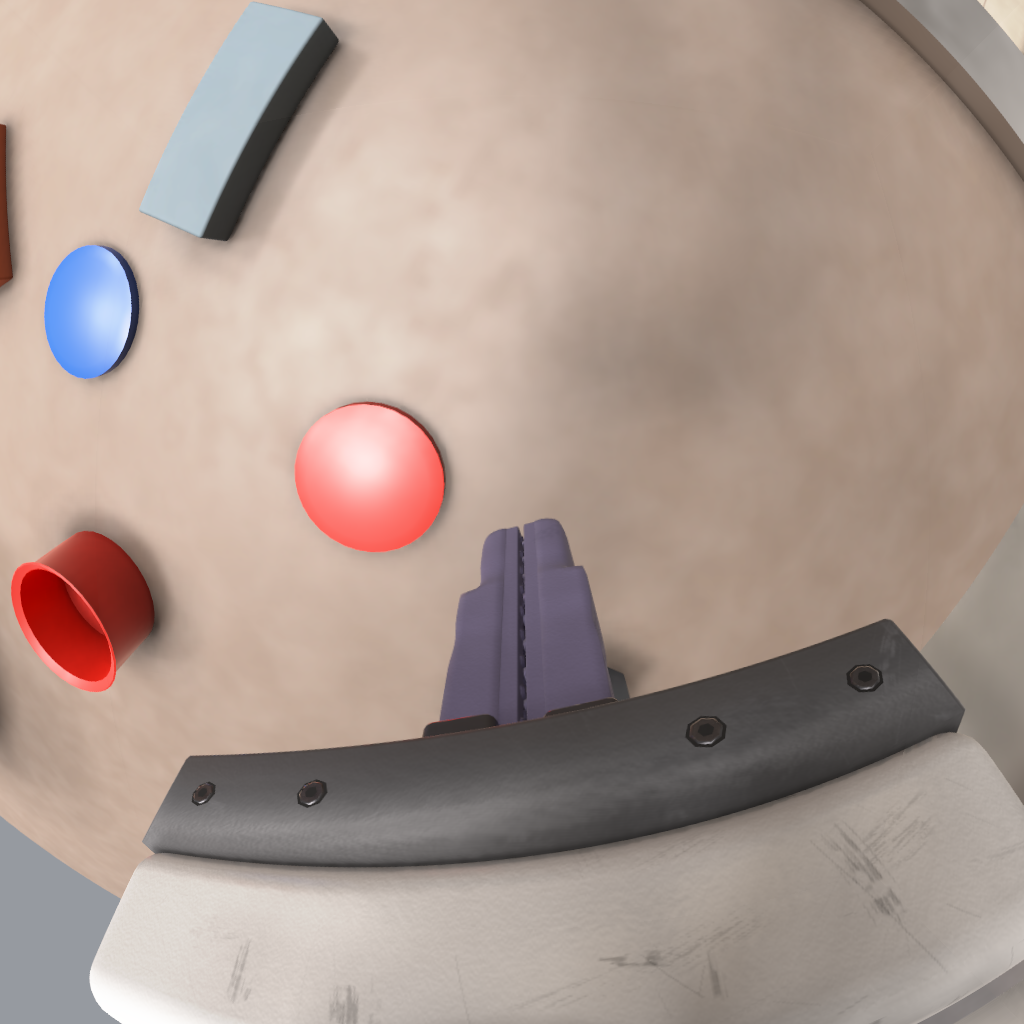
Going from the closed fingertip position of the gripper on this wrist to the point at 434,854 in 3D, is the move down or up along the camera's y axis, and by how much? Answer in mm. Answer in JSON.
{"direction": "down", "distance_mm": 25}

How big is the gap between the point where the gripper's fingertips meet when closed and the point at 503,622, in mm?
46

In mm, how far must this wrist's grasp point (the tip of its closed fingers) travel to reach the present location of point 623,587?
179

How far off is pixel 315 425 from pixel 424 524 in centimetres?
8.1

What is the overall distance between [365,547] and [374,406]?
0.082m

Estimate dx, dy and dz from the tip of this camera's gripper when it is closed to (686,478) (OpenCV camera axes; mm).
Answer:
(94, -31, 137)

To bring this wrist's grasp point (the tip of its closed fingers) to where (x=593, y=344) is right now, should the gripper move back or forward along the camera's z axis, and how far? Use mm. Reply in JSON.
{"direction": "forward", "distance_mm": 110}

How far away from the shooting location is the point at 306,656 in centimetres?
34.0

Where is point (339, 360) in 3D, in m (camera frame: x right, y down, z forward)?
(-0.092, -0.081, 0.265)

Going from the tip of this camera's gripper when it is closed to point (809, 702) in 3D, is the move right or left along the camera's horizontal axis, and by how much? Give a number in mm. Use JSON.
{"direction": "right", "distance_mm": 29}

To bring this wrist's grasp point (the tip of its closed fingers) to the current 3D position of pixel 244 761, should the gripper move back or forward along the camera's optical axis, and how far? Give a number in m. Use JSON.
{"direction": "back", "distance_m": 0.084}

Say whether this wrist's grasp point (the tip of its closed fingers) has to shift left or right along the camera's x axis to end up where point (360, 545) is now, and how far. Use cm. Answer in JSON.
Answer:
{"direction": "left", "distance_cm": 9.2}

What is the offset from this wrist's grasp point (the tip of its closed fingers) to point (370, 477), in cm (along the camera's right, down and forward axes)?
(-8.2, -3.1, 12.8)

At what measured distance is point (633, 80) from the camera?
0.675 feet

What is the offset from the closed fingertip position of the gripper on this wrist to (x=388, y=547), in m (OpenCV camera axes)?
(-0.076, 0.008, 0.145)

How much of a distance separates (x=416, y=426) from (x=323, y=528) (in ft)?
0.272

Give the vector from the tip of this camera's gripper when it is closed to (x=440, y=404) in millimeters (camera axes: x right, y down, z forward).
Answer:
(-43, -69, 123)

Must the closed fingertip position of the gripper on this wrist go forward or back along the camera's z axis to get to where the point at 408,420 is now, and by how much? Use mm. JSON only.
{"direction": "forward", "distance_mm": 118}

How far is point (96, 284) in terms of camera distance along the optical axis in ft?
0.761

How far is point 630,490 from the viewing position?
0.292 metres
